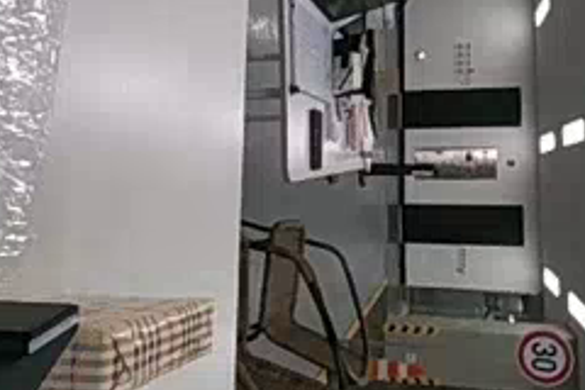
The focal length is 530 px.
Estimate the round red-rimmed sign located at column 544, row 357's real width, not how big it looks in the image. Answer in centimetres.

I'd put it at 44 centimetres.

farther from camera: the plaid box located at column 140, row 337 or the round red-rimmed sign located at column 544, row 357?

Farther: the round red-rimmed sign

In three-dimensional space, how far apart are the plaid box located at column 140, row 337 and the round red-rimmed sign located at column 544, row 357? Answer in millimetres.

About 4893 millimetres apart.

